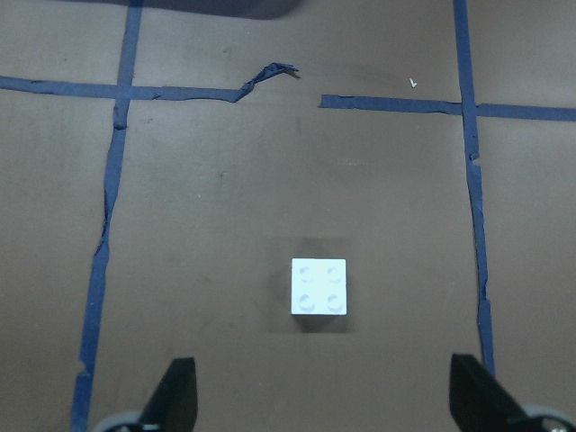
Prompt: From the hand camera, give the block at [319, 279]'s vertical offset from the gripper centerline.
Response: 12 millimetres up.

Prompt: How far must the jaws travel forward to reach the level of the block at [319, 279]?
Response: 84 millimetres.

